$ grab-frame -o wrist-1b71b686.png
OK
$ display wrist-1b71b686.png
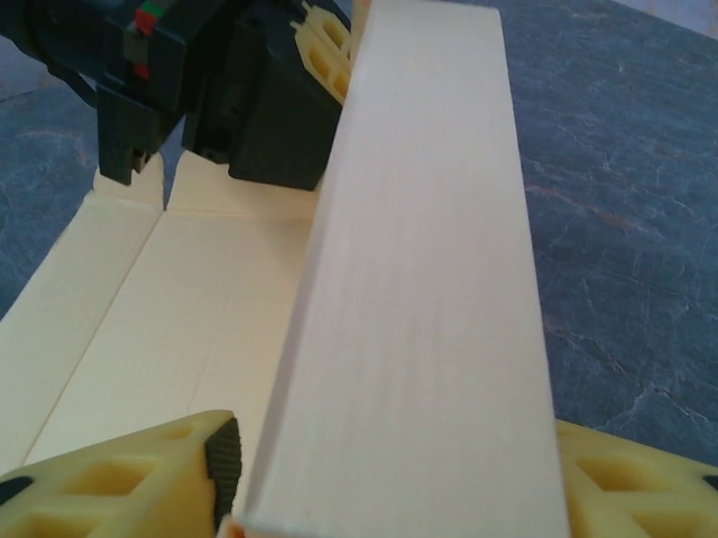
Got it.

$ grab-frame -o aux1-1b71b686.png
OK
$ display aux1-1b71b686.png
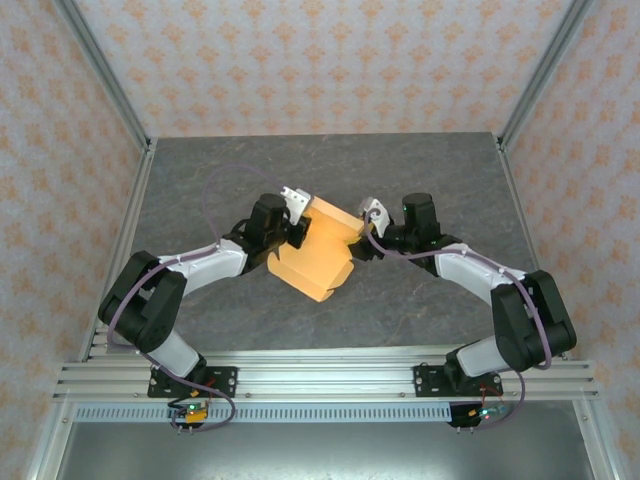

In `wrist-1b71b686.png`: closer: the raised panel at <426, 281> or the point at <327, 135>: The raised panel at <426, 281>.
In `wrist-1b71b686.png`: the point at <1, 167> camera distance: 42cm.
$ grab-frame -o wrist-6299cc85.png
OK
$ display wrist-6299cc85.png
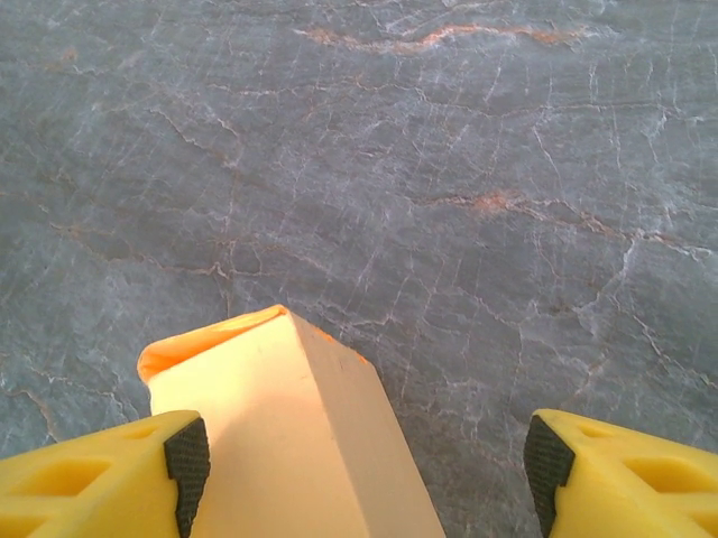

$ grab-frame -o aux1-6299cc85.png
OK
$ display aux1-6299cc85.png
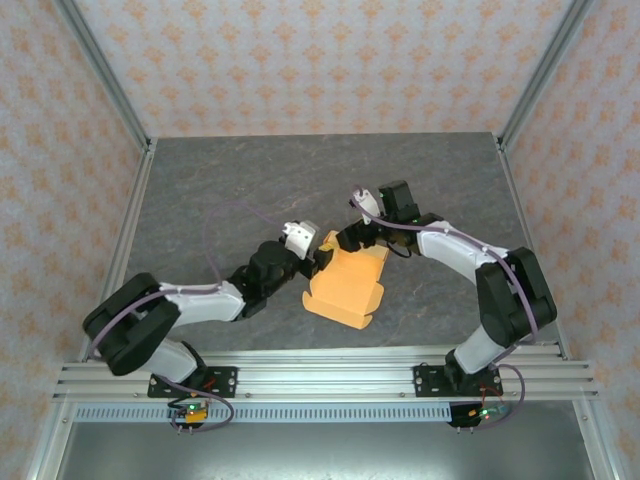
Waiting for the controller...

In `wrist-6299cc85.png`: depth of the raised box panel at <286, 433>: 10cm.
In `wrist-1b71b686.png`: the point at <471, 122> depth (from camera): 10cm.
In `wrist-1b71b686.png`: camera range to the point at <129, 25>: 11cm.
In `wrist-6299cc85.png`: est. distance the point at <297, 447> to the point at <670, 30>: 25cm.
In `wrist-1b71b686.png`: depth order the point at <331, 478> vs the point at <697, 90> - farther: The point at <697, 90>.
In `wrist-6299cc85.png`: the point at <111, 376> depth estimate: 24cm.
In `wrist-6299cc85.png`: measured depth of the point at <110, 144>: 31cm.
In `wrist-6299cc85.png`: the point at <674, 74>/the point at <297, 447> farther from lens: The point at <674, 74>.
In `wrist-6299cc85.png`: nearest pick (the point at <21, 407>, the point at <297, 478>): The point at <297, 478>.
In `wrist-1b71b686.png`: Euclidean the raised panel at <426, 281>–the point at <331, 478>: 3cm.
